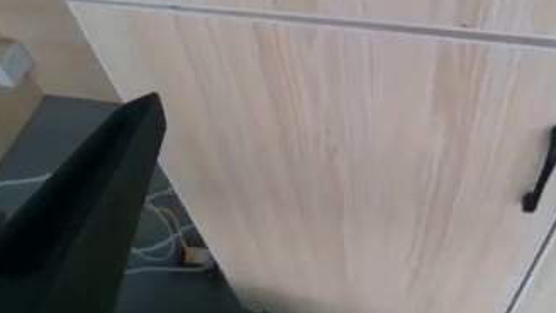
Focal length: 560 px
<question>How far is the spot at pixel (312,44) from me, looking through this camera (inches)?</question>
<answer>17.3 inches</answer>
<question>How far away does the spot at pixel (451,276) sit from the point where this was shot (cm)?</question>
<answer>78.8 centimeters</answer>
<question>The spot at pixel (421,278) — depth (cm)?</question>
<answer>81.2 centimeters</answer>
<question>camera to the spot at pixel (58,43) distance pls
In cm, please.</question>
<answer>138.4 centimeters</answer>
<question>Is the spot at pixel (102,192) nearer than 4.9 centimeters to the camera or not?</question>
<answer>Nope</answer>
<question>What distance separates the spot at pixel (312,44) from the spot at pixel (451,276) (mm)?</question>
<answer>489 millimeters</answer>
